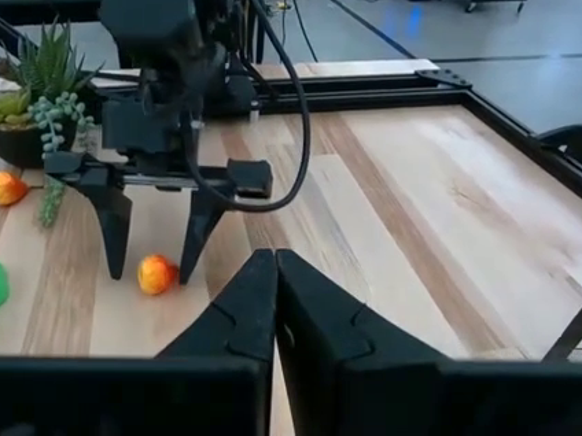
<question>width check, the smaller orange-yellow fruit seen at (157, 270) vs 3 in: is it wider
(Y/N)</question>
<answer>N</answer>
